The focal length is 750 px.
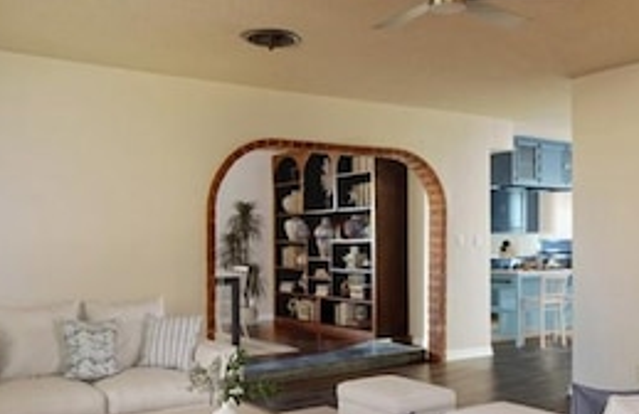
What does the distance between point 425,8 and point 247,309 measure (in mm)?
8032

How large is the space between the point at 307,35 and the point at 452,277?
363 cm

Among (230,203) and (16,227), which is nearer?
(16,227)

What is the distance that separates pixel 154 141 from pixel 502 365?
12.6 feet

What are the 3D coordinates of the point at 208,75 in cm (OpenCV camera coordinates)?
(-86, -107, 623)

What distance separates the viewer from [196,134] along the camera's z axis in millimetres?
6425

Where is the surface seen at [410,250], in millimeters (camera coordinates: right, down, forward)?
(1080, 495, 8616)

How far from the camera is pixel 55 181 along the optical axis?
5.86 m

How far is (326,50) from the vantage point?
530 cm

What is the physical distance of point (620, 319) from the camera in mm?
5481

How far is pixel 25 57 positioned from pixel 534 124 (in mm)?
5442

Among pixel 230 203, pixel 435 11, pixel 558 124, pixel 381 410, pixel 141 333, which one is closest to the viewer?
pixel 435 11

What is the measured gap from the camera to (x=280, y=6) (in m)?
4.31

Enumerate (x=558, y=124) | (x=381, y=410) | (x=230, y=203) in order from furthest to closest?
(x=230, y=203), (x=558, y=124), (x=381, y=410)

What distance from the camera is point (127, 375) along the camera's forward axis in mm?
5116

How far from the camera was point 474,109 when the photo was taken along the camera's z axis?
747 cm

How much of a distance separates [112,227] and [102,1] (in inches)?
85.2

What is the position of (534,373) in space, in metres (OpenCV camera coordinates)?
(1.99, 1.54, 6.76)

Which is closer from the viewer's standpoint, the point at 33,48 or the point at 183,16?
the point at 183,16

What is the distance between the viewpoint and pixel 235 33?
4937 millimetres

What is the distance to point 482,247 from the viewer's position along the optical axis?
26.0 ft

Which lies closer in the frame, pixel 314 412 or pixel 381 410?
pixel 381 410

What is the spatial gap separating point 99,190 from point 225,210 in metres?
4.88
